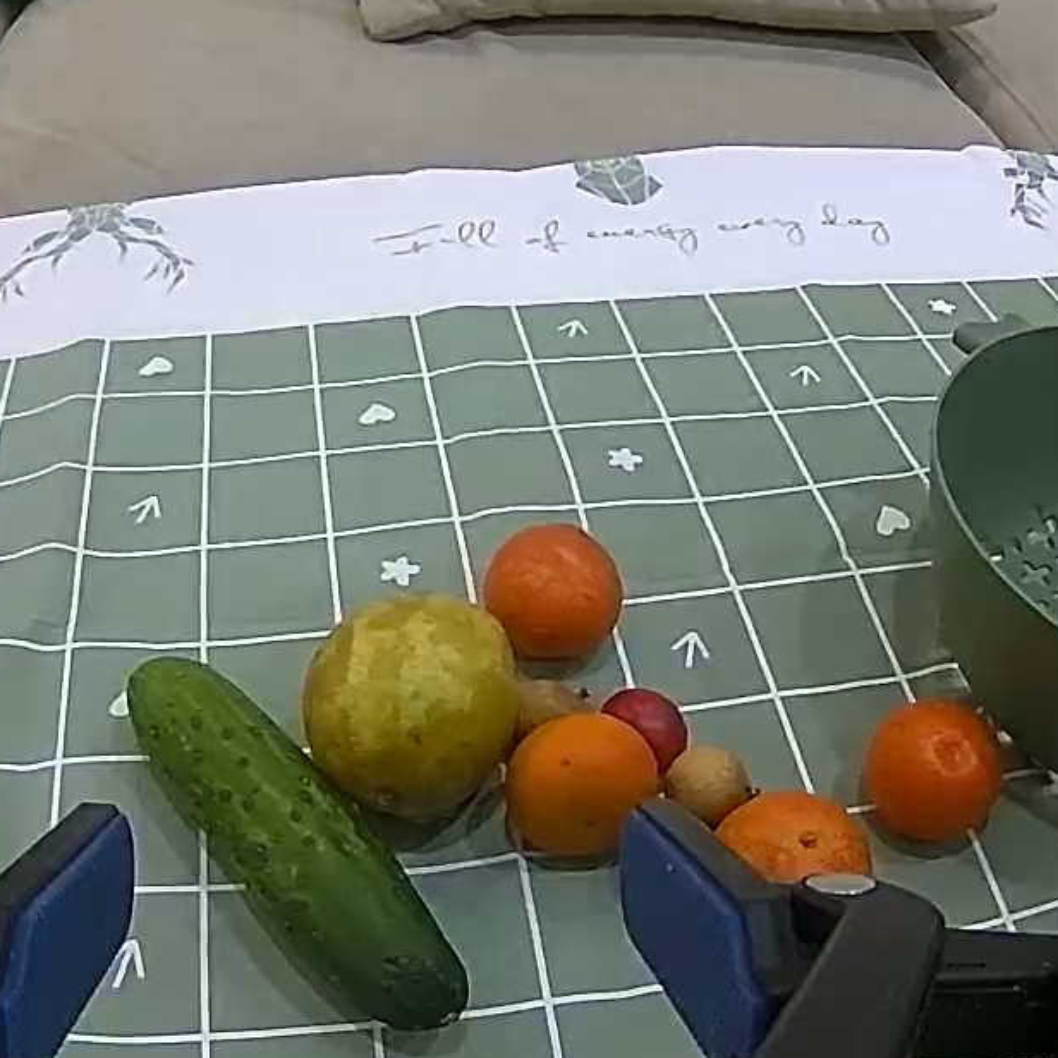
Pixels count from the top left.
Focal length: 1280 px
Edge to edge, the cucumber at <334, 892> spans 0.038 m.
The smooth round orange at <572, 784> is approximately 0.045 m in width.
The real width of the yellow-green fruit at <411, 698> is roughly 0.066 m.
